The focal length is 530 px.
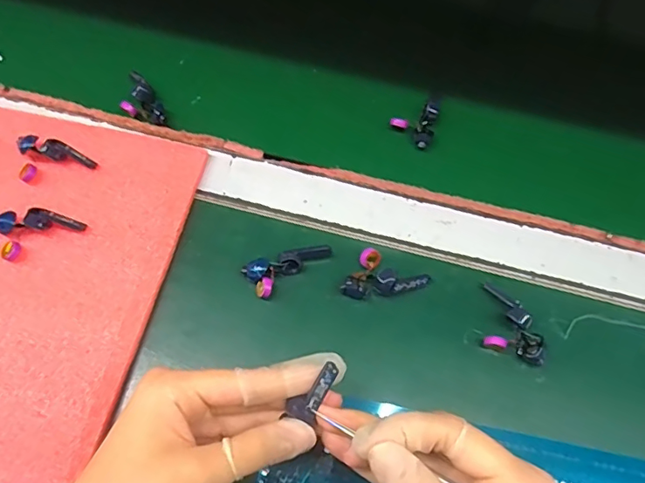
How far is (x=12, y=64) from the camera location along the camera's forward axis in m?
0.40

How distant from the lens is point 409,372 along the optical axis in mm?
307

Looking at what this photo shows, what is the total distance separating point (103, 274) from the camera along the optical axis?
0.32 meters

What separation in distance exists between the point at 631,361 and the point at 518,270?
0.266ft

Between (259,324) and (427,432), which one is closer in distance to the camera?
(427,432)

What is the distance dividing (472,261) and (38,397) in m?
0.26

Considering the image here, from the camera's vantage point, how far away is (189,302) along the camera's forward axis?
316 millimetres

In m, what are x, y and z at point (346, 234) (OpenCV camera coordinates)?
(0.016, -0.005, 0.344)

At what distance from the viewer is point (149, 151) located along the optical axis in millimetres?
356

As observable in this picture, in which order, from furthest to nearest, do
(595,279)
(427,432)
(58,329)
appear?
(595,279) → (58,329) → (427,432)

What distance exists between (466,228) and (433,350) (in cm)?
8.4

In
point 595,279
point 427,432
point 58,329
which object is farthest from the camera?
point 595,279

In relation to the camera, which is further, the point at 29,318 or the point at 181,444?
the point at 29,318

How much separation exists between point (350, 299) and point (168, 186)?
5.46 inches

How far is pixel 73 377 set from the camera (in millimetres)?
290

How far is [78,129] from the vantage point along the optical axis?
36.0 cm

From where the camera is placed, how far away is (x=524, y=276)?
0.33m

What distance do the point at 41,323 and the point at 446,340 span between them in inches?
9.24

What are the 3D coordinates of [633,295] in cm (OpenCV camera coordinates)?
(19.2, 3.4, 33.0)

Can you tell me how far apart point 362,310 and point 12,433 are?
20.1 centimetres

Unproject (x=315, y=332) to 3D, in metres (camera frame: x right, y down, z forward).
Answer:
(-0.004, 0.054, 0.316)

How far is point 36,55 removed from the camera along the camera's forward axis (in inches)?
15.77
